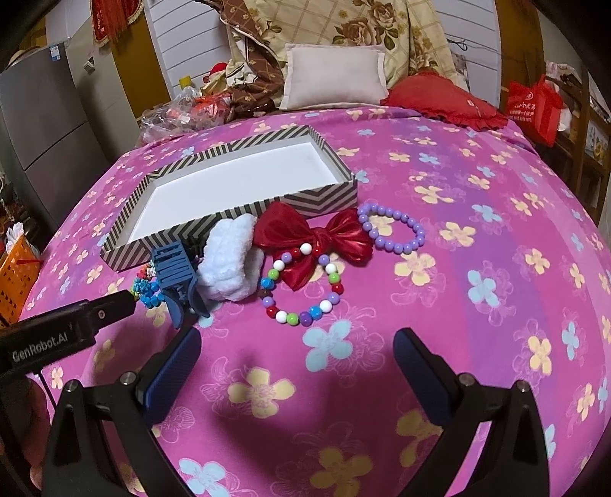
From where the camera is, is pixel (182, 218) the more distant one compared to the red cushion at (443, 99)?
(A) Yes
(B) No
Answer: B
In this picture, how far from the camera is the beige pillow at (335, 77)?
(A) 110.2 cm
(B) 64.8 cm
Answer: B
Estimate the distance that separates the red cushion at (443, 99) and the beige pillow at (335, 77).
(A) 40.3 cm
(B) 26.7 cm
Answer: A
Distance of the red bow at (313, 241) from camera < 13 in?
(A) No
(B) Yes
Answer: B
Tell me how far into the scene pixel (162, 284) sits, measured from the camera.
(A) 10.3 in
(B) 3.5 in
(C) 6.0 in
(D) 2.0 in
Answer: C
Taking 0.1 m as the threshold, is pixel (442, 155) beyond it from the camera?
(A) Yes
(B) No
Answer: A
